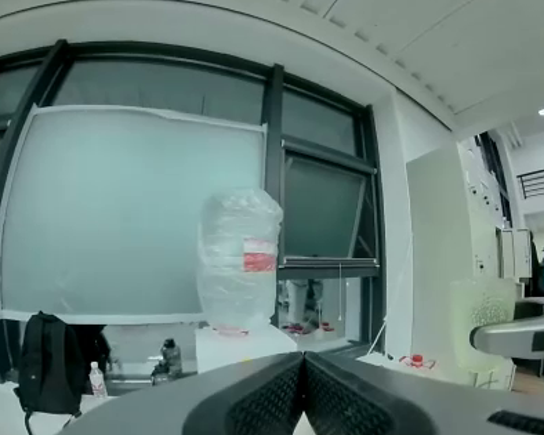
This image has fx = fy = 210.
### Tell me the distance from the viewpoint to the dispenser bottle seen at column 240, row 260. (Unit: meters)
0.596 m.

### Tell me the distance from the viewpoint to the surface at column 181, row 358. (Unit: meters)
1.135 m.

### Tell me the distance from the viewpoint to the surface at column 276, row 109. (Unit: meters)
1.415 m.

### Tell me the distance from the viewpoint to the surface at column 432, row 327. (Unit: meters)
0.982 m.

### Tell me the distance from the viewpoint to the surface at column 185, row 194. (Unit: meters)
1.191 m.

### Tell me the distance from the viewpoint to the surface at column 421, row 156. (Unit: meters)
1.275 m.

### please estimate depth for the surface at column 242, row 297
(Unit: meters)
0.572 m.

### Camera-to-surface at column 123, row 283 range? (Unit: meters)
0.980 m.

